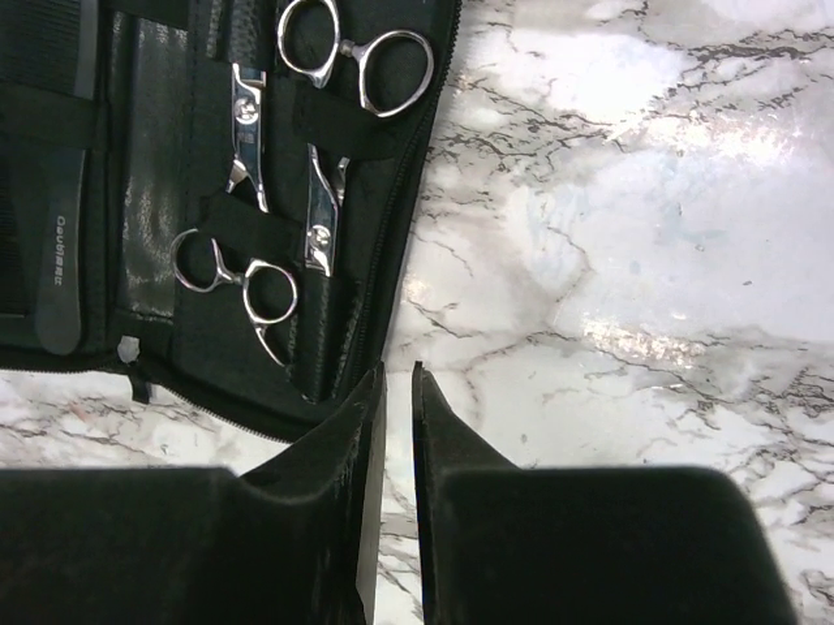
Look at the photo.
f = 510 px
How far must I push the gripper forward so the fingertips line up with the scissors at (248, 81)? Tell me briefly. Answer: 9.6 cm ahead.
How far forward of the tool tip is the black zippered pouch at (151, 136), along the tool axis? Tell me briefly. Answer: Still 9.7 cm.
